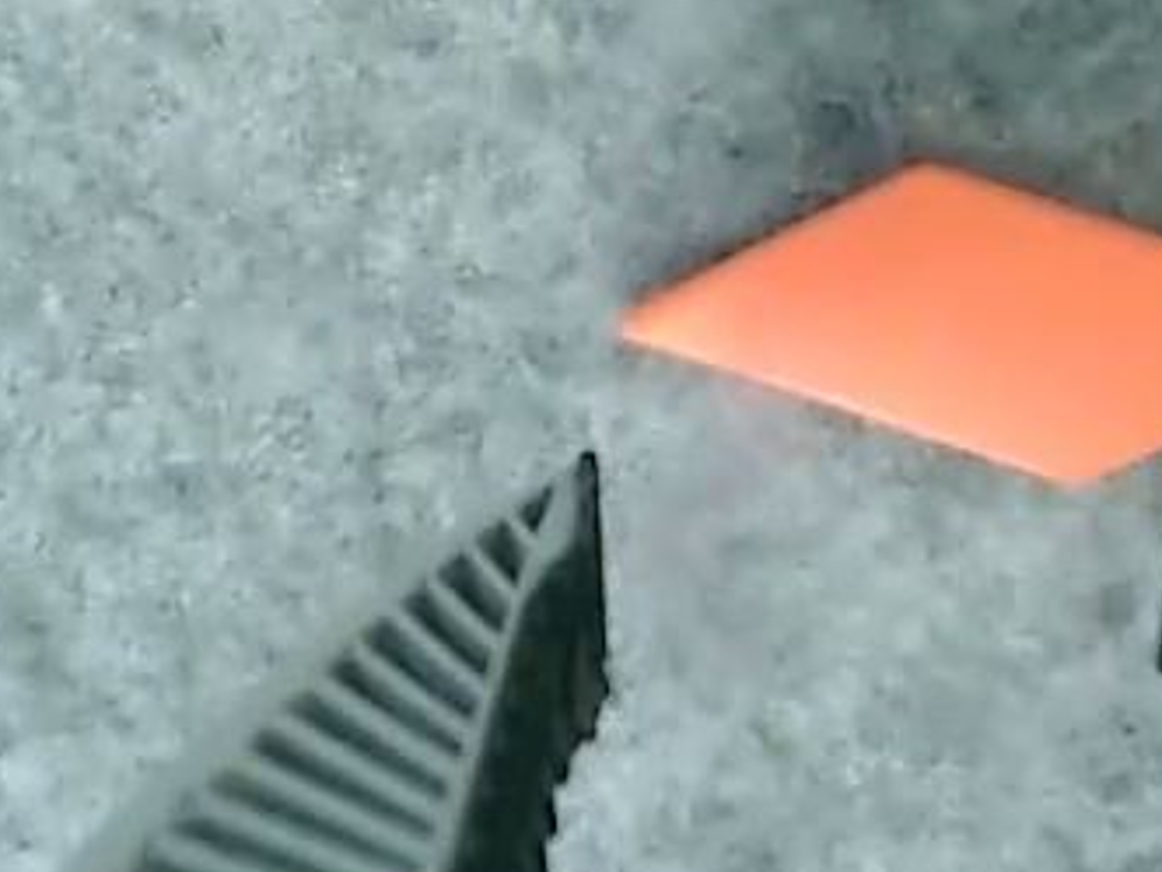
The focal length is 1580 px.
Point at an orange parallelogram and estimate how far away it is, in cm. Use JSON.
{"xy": [999, 323], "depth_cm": 15.3}
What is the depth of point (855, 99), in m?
0.16
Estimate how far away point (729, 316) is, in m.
0.16
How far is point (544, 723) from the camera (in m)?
0.11
